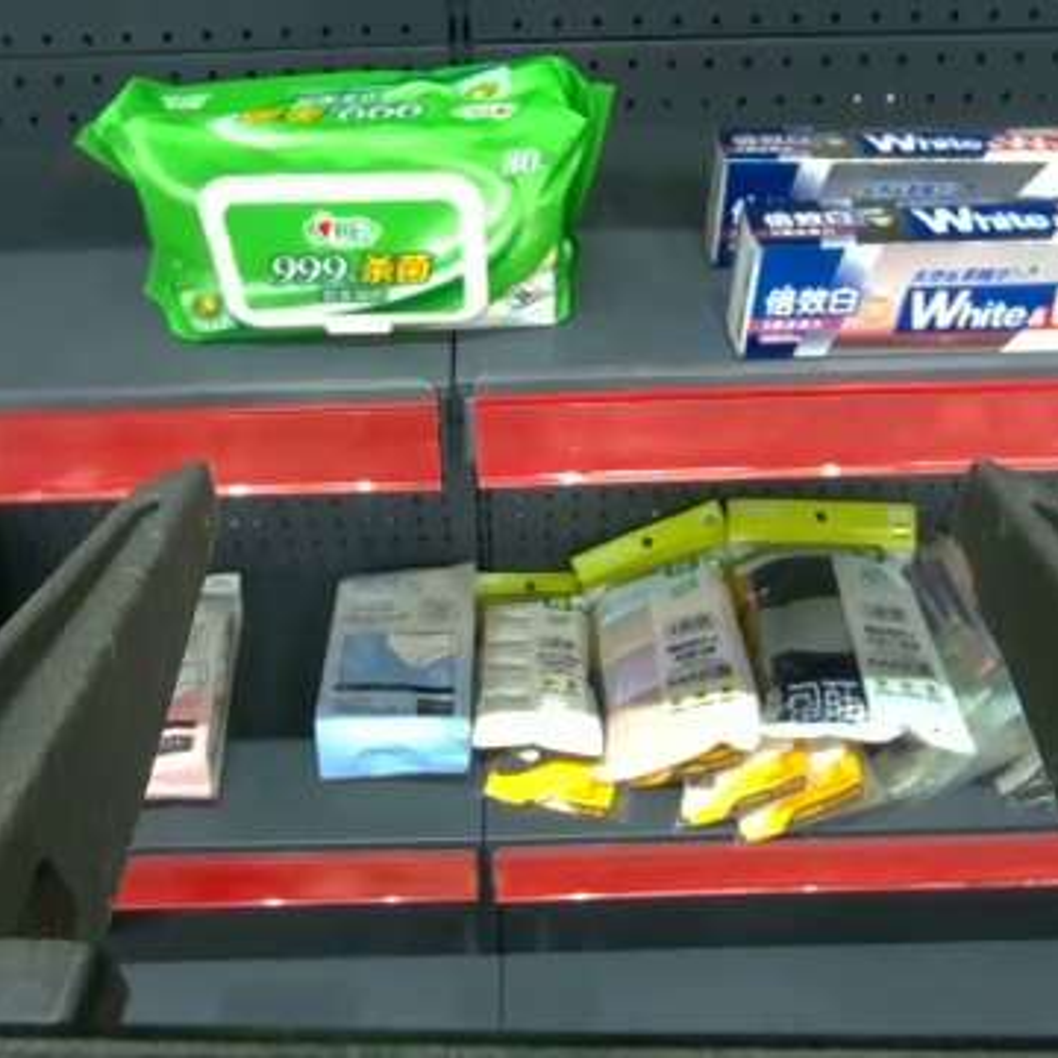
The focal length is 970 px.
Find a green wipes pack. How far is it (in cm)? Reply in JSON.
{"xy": [357, 195], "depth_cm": 39.0}
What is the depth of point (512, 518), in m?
0.870
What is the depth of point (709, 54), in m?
0.617
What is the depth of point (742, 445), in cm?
42.7
